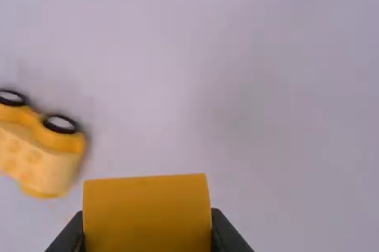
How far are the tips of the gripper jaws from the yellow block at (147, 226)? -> roughly 0.020 m
